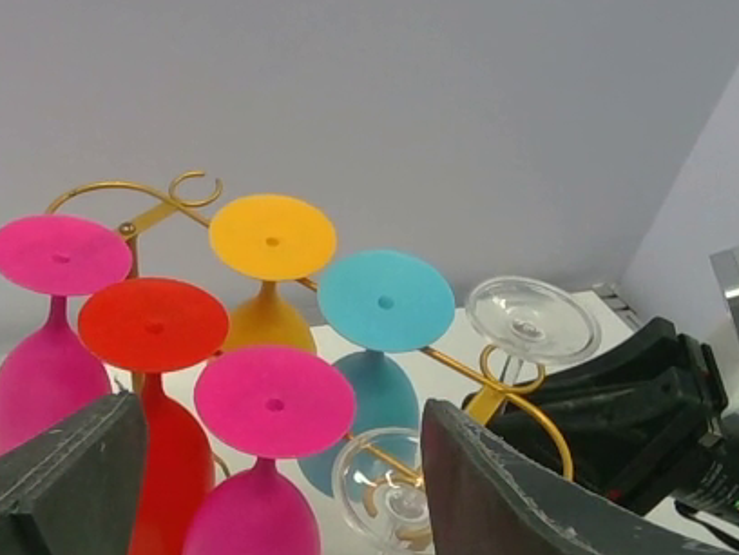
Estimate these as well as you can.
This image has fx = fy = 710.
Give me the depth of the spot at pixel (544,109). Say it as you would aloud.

Eight hundred sixty-three millimetres.

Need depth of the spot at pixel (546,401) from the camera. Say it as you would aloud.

Three hundred ninety-nine millimetres.

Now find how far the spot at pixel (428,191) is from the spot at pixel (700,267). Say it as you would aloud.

Four hundred fifteen millimetres.

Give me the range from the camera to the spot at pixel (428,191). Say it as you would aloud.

Eight hundred seventy millimetres.

